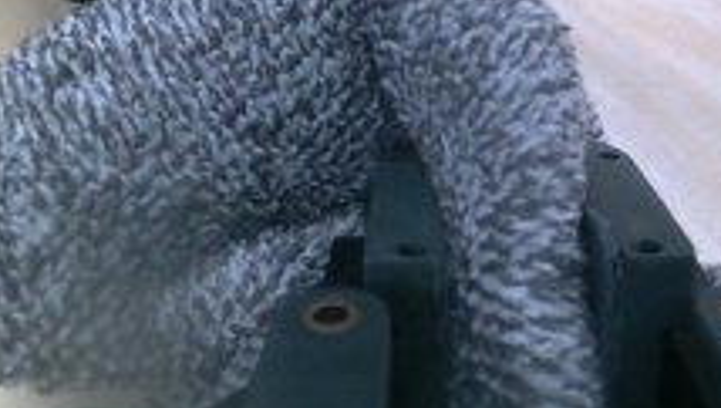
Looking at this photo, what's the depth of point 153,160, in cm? 8.6 cm
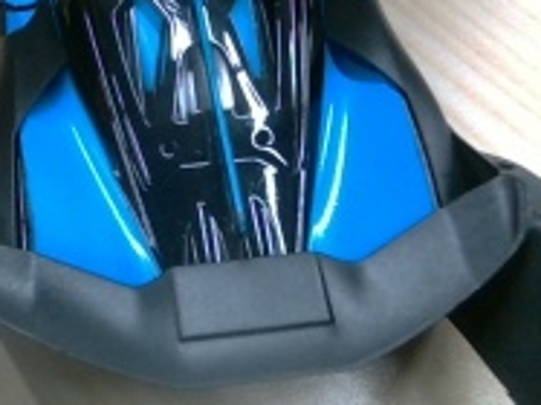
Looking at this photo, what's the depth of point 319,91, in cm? 8.8 cm
